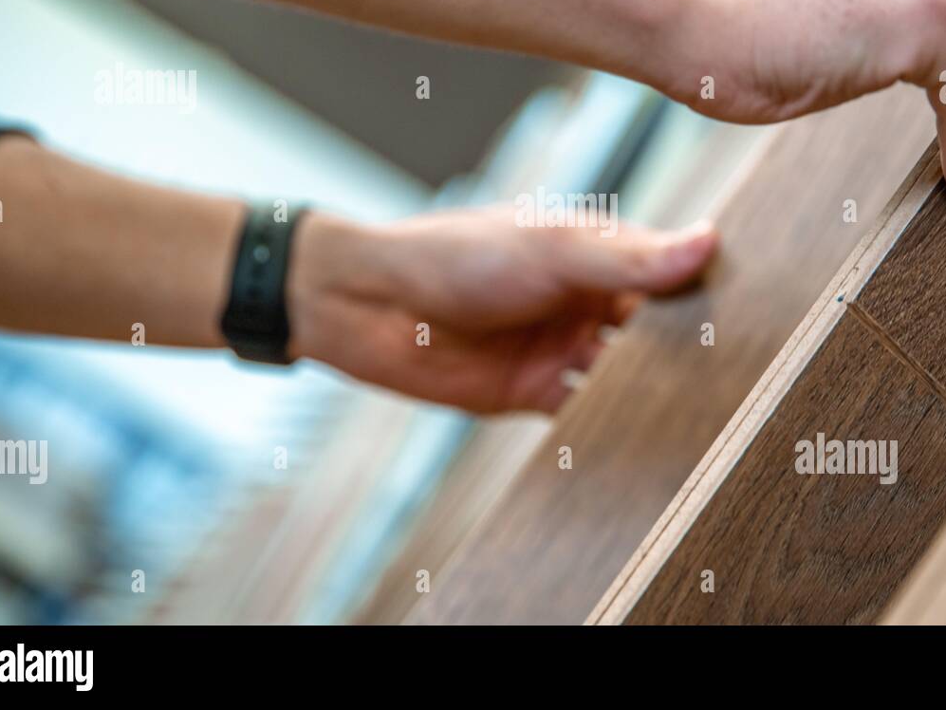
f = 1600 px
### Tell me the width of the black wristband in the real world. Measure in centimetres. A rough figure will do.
approximately 2 cm

